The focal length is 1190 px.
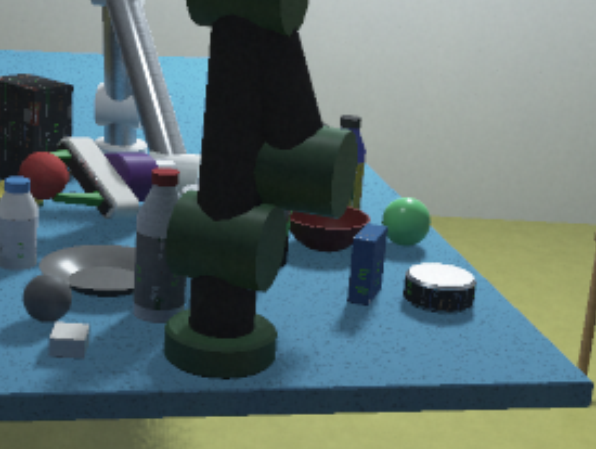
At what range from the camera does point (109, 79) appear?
186.5cm

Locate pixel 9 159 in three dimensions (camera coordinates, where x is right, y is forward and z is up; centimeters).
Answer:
(-43.2, 177.2, 9.8)

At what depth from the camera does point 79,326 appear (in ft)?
4.03

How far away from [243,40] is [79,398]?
1.228 ft

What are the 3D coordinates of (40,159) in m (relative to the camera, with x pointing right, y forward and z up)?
(-0.319, 1.460, 0.080)

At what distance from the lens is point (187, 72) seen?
108.36 inches

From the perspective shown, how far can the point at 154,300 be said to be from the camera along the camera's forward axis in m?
1.30

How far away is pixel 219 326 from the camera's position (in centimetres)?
119.1

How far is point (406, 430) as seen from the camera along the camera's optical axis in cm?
286.8

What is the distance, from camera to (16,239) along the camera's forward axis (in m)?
1.42

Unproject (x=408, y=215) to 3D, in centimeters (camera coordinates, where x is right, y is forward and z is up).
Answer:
(14.8, 160.4, 1.2)

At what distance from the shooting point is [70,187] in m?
1.78

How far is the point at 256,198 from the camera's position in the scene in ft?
3.83
